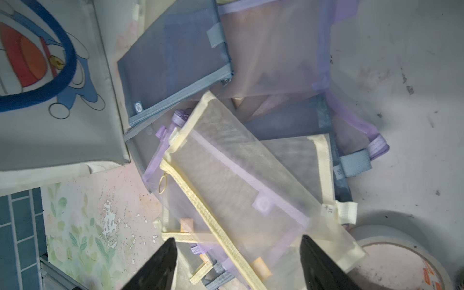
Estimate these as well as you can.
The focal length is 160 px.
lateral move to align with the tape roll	14.7cm right
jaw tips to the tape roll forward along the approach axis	5.1cm
